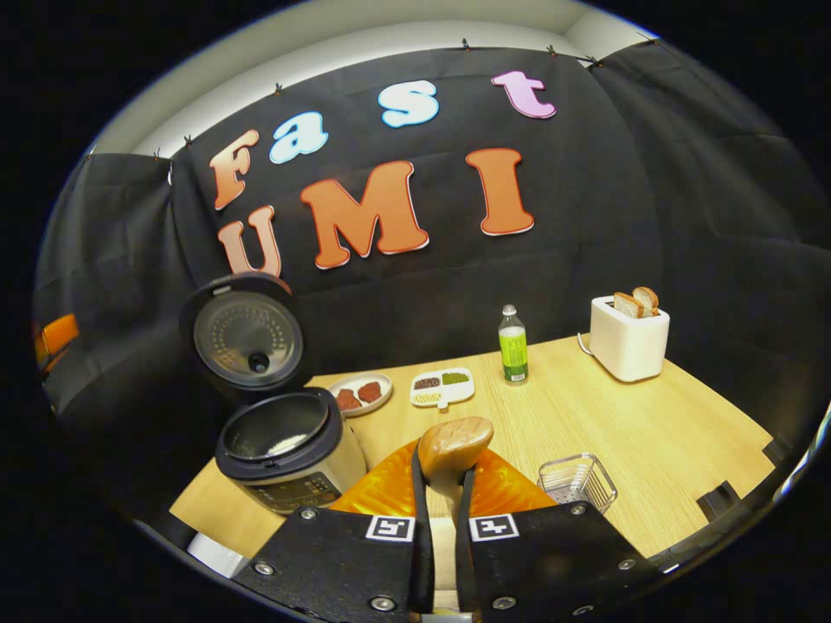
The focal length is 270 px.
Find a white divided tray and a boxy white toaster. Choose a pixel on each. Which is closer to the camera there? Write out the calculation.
White divided tray: at (430, 396), depth: about 64.4 cm
Boxy white toaster: at (627, 338), depth: about 47.5 cm
Compare the depths: 47.5 < 64.4
Closer: boxy white toaster
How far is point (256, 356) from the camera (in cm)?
41.6
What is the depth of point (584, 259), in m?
0.789
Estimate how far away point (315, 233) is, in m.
0.790
